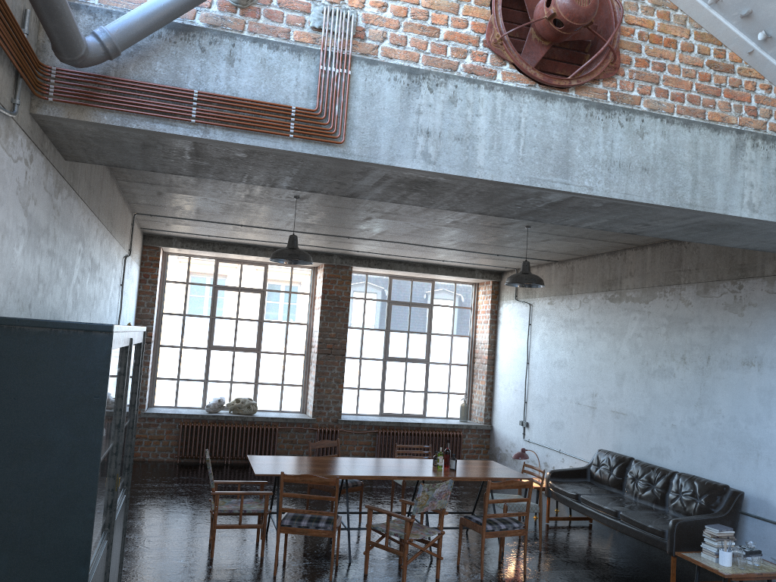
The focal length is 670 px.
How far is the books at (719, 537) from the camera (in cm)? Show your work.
Endpoints: (703, 536), (735, 539)
True span ≈ 31.8 cm
Span in the image = √((735 - 703)² + (539 - 536)²) = 32 px
Depth = focal length × true span / span in the image = 670 × 31.8 / 32 = 665.8 cm
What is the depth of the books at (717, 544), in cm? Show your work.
Endpoints: (703, 542), (735, 543)
True span ≈ 31.0 cm
Span in the image = √((735 - 703)² + (543 - 542)²) = 32 px
Depth = focal length × true span / span in the image = 670 × 31.0 / 32 = 649.1 cm
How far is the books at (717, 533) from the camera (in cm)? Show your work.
Endpoints: (703, 531), (734, 532)
True span ≈ 30.7 cm
Span in the image = √((734 - 703)² + (532 - 531)²) = 31 px
Depth = focal length × true span / span in the image = 670 × 30.7 / 31 = 663.5 cm
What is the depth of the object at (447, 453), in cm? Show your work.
Endpoints: (447, 441), (446, 469)
True span ≈ 32.4 cm
Span in the image = √((447 - 446)² + (469 - 441)²) = 28 px
Depth = focal length × true span / span in the image = 670 × 32.4 / 28 = 775.3 cm
